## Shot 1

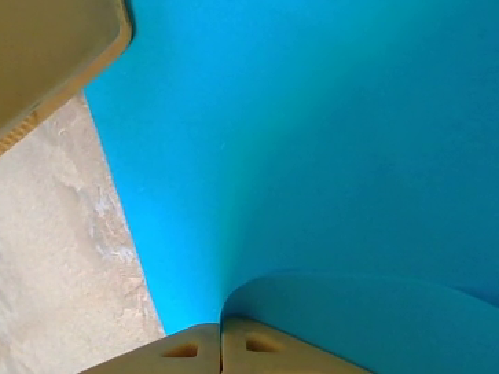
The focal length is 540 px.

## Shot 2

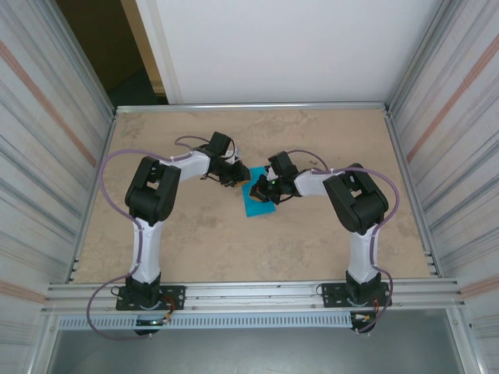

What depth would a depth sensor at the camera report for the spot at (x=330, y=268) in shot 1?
74 millimeters

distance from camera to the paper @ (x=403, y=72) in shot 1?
55 millimeters

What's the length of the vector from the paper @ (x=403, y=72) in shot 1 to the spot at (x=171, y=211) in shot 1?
52 millimeters

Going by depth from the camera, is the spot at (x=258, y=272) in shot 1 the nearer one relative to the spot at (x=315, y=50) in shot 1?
no

